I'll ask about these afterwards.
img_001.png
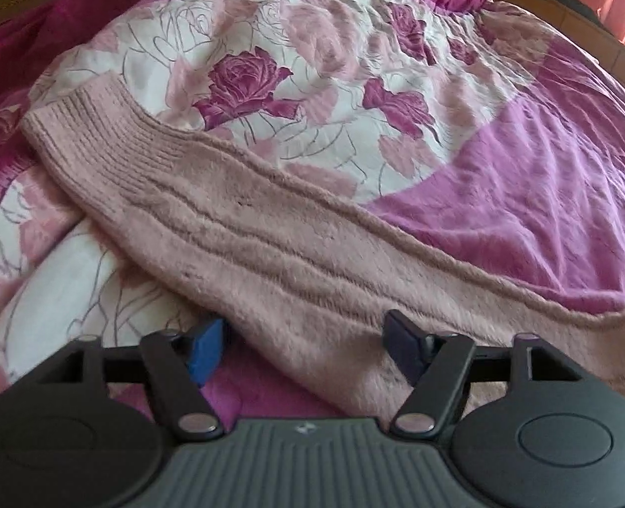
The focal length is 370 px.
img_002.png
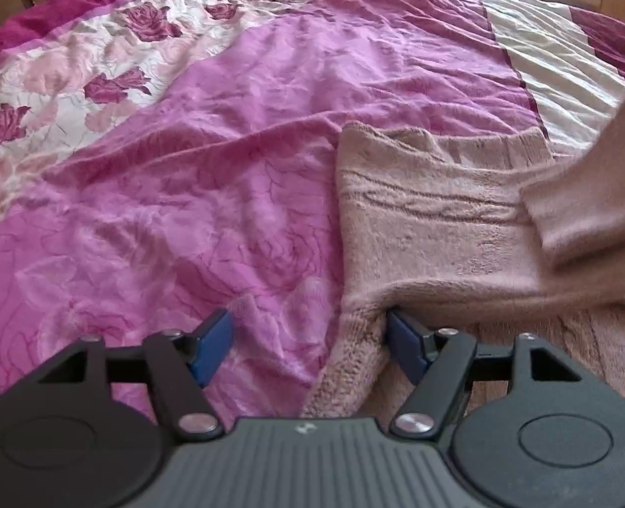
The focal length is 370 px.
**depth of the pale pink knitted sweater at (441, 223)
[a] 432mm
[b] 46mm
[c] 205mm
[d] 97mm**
[c]

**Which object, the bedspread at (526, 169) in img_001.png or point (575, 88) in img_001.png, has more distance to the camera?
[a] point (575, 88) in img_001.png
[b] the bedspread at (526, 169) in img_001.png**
[a]

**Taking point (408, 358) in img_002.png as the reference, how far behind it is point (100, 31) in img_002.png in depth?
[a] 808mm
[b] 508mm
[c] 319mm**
[c]

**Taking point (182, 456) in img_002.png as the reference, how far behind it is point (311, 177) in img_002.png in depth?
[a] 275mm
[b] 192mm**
[b]

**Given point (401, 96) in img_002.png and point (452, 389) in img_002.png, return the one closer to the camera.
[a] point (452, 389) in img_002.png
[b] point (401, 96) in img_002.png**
[a]

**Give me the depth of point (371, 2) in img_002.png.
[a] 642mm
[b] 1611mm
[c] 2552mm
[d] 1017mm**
[a]

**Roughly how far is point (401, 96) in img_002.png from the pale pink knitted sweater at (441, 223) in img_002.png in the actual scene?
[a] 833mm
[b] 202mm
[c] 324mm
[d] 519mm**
[b]

